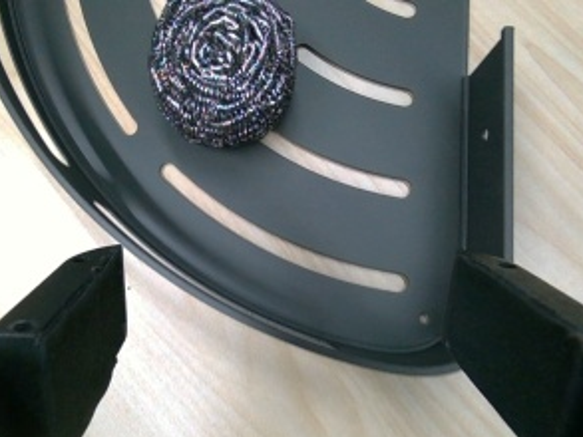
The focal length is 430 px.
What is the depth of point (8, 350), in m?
0.06
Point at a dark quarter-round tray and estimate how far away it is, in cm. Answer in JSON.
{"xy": [418, 128], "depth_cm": 18.8}
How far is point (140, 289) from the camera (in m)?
0.19
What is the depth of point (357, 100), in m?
0.19
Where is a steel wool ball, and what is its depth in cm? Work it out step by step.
Pixel: (237, 76)
Edges: (150, 74), (293, 74)
Size in pixels = 293 - 150 = 143 px
Actual size: about 5.5 cm
Distance = focal length * actual size / size in pixels = 430 * 5.5 / 143 = 16.5 cm
